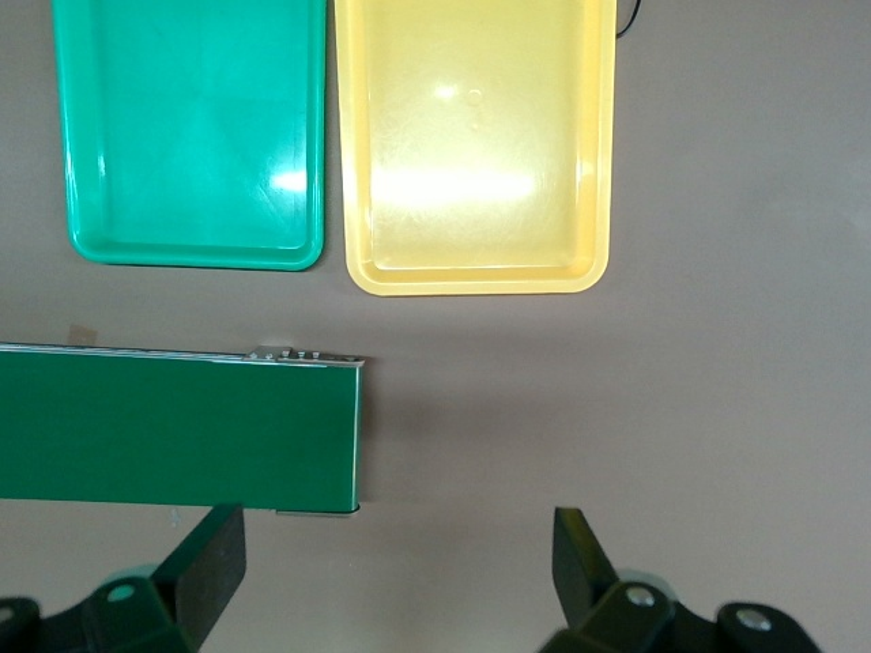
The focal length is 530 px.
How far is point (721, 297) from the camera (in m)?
0.569
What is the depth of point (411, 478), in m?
0.594
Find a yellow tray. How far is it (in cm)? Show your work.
Position in the image: (477, 102)
Opposite edges: (342, 147), (610, 147)
Size in the image = 610 − 342 = 268 px
Actual size ≈ 26.3 cm
Depth = focal length × actual size ÷ size in the image = 530 × 26.3 ÷ 268 = 52.0 cm
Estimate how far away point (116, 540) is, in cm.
59.8
